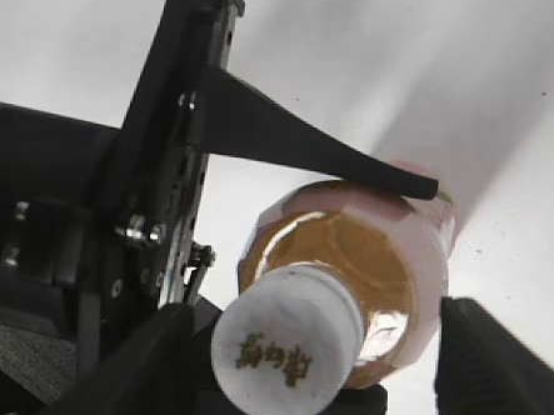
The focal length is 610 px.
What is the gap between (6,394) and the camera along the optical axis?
0.492 m

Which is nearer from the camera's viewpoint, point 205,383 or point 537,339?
point 205,383

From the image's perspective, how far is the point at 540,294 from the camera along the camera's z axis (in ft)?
1.029

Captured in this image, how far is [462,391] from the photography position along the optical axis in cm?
9.9

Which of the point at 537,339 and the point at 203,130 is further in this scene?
the point at 537,339

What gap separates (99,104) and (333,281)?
0.295 meters

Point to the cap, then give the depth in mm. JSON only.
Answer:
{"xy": [287, 341], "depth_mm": 123}

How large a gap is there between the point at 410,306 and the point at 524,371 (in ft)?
0.253

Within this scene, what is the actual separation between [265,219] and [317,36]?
18.7 centimetres

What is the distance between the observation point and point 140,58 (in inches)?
14.98

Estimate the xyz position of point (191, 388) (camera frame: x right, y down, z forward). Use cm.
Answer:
(-1.6, 3.4, 11.8)

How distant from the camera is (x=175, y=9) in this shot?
0.185m

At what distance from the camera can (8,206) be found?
0.164 m

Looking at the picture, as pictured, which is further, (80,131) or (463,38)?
(463,38)

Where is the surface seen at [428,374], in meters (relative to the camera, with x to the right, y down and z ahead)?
(0.086, 0.095, 0.342)

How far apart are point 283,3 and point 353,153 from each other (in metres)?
0.196

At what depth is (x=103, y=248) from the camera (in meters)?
0.166

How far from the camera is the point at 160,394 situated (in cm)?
9.8
